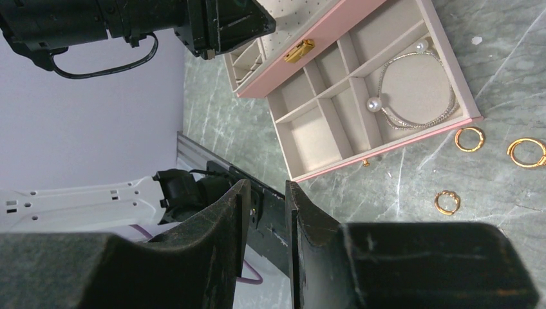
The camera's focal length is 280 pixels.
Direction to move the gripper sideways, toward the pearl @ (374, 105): right.
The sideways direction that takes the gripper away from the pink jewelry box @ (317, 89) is left.
